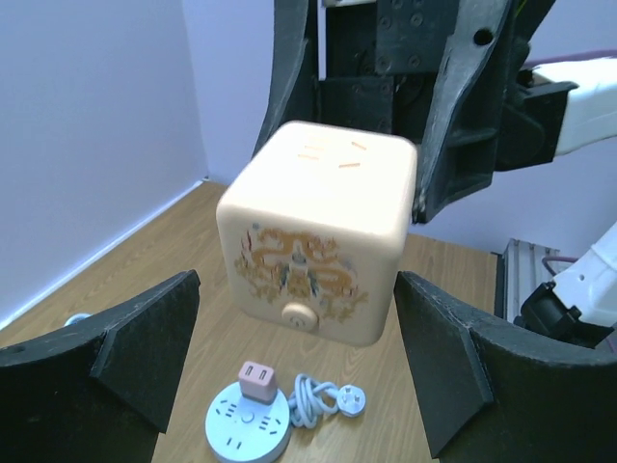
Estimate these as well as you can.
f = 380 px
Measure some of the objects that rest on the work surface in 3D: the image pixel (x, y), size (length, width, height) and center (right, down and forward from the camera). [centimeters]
- coiled white cable: [306, 403]; [9.5, 5.0, 5.2]; [2.2, 21.3, 47.0] cm
- small white object: [351, 400]; [3.3, 3.0, 3.0]; [5.5, 22.2, 47.8] cm

